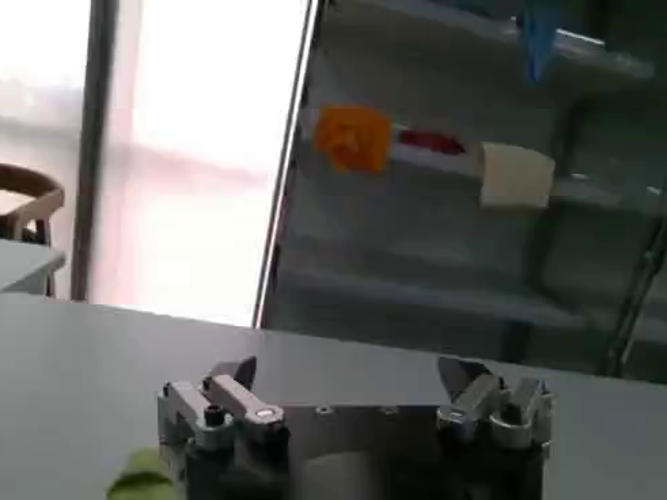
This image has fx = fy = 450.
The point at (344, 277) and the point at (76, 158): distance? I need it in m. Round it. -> They're about 1.14m apart.
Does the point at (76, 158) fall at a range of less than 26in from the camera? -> no
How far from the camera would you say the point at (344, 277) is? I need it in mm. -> The point at (344, 277) sits about 1182mm away.
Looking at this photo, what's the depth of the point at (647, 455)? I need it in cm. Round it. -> I'd say 51cm.
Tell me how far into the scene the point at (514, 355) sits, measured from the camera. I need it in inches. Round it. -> It's roughly 66in from the lens.
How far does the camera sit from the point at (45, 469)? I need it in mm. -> The point at (45, 469) sits about 313mm away.
